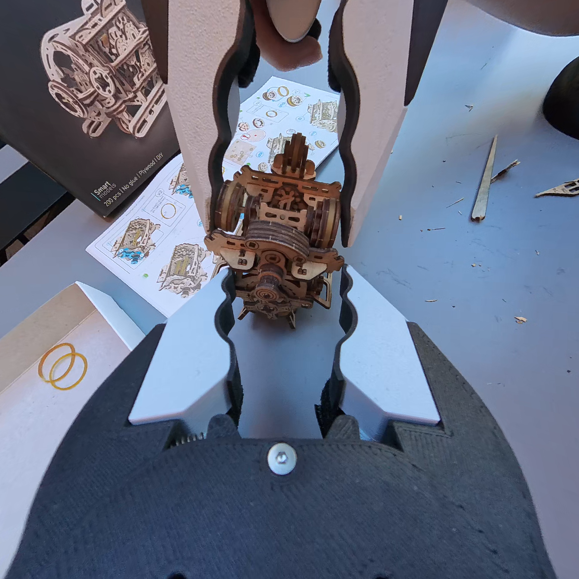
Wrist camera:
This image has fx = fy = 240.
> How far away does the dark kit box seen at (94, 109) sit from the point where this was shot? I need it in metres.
0.202 m
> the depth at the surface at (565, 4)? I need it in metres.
0.178 m
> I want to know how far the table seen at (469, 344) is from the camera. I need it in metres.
0.164 m
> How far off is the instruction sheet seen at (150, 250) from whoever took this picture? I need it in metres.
0.225 m
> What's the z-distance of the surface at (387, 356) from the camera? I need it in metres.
0.077 m
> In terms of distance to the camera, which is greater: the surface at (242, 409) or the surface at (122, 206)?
the surface at (122, 206)
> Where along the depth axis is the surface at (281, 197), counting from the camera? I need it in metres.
0.157 m
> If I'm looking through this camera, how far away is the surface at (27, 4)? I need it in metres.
0.160 m
